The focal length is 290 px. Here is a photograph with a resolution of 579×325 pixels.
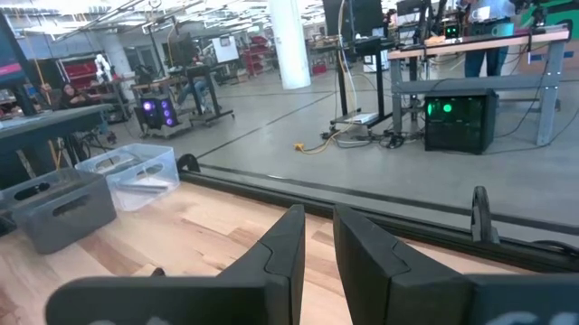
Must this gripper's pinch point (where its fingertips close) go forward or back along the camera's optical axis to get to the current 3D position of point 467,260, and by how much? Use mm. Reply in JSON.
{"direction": "forward", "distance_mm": 204}

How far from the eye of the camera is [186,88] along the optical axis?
4212mm

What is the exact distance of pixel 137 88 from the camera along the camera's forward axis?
4.164 meters

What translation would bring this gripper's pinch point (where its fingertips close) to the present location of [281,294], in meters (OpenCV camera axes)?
(-0.012, 0.003, -0.061)

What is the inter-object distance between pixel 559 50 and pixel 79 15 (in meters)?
5.477

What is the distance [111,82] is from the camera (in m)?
4.207

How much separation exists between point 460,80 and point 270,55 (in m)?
3.454

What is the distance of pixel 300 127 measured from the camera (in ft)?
12.114

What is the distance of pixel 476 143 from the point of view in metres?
2.399

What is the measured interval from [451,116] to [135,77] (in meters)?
4.162

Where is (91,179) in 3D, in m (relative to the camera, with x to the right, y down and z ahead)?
(-0.384, 0.030, 0.563)

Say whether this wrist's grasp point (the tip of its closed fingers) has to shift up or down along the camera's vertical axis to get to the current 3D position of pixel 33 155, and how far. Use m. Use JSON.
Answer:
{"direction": "up", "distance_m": 0.044}

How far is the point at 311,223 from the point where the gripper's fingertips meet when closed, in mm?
326

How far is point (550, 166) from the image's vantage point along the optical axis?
2032mm

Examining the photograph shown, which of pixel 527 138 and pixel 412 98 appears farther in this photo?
pixel 412 98

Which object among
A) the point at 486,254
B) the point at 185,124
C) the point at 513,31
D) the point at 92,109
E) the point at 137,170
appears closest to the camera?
the point at 486,254

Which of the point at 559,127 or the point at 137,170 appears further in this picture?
the point at 559,127

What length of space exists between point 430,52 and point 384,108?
120.0cm

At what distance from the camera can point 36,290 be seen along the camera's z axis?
391mm

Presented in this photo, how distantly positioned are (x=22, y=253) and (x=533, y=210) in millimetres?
2162

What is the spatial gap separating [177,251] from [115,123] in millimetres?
4881

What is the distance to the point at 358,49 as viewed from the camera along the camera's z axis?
9.296 ft

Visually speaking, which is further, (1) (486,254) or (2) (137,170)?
(2) (137,170)

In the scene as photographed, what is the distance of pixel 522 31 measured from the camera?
216.4 cm

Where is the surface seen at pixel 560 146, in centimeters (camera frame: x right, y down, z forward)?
(210.7, -13.3, 226.2)

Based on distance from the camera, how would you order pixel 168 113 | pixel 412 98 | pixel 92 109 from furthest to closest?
pixel 168 113 → pixel 412 98 → pixel 92 109

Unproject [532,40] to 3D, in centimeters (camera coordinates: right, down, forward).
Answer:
(166.7, -85.3, 199.7)
